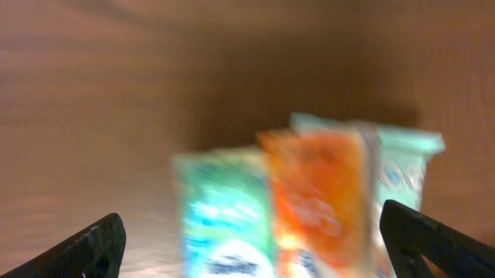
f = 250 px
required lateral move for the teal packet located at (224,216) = left
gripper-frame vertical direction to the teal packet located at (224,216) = down
